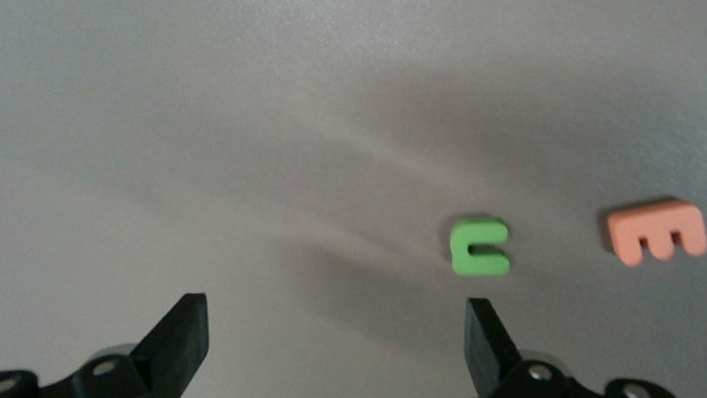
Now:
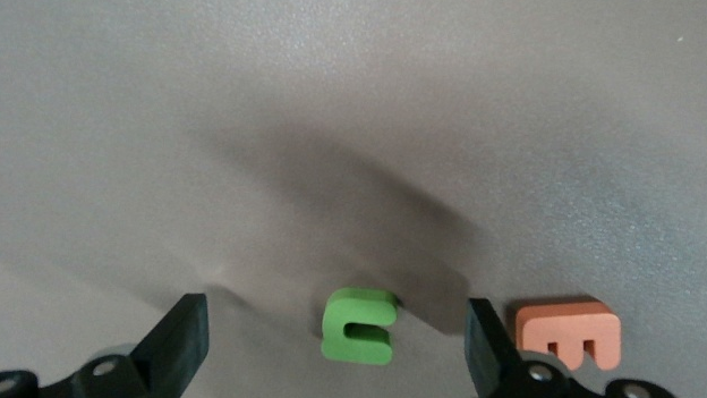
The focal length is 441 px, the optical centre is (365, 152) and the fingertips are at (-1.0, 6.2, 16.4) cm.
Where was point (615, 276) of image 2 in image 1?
[691, 176]
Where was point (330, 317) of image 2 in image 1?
[455, 242]
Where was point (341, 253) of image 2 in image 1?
[453, 191]
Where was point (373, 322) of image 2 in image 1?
[490, 242]
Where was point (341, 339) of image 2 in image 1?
[467, 258]
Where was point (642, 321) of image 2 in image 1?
out of view
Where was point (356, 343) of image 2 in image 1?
[479, 259]
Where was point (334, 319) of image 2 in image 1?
[458, 242]
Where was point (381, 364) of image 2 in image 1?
[502, 275]
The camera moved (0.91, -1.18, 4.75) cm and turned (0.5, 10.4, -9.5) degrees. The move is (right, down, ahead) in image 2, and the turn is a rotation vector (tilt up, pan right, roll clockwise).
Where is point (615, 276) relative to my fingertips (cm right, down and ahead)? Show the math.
Match in image 1: (691, 176)
Lens distortion: small
Corrected for the turn = (691, 176) rotated by (-0.5, -10.4, 9.5) degrees = (574, 219)
Parallax in y = 219 - 276 = -57 px
Pixels from centre = 219 - 152 = 67 px
Depth = (focal length * move down - pixels from centre * move ahead) / parallax = (441 * (-1.18) - 67 * 4.75) / (-57) = (-520.38 - 318.25) / (-57) = -838.63 / (-57) = 14.7 cm
Right of the camera ~ 8.5 cm
Down from the camera ~ 4.2 cm
Offset = (right, down, depth) - fingertips = (8.5, 4.2, 14.7) - (-1.0, 6.2, 16.4) = (9.5, -2.0, -1.7) cm
Is that point where the fingertips would close? no
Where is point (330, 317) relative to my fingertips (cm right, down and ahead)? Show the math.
Match in image 1: (455, 242)
Lens distortion: small
Corrected for the turn = (455, 242) rotated by (-0.5, -10.4, 9.5) degrees = (358, 251)
Parallax in y = 251 - 317 = -66 px
Pixels from centre = 251 - 152 = 99 px
Depth = (focal length * move down - pixels from centre * move ahead) / parallax = (441 * (-1.18) - 99 * 4.75) / (-66) = (-520.38 - 470.25) / (-66) = -990.63 / (-66) = 15.0 cm
Right of the camera = (x - centre x) * depth / focal length = (330 - 365) * 15.0 / 441 = -1.2 cm
Down from the camera = (y - centre y) * depth / focal length = (317 - 152) * 15.0 / 441 = 5.6 cm
Offset = (right, down, depth) - fingertips = (-1.2, 5.6, 15.0) - (-1.0, 6.2, 16.4) = (-0.2, -0.6, -1.4) cm
Is that point where the fingertips would close? yes
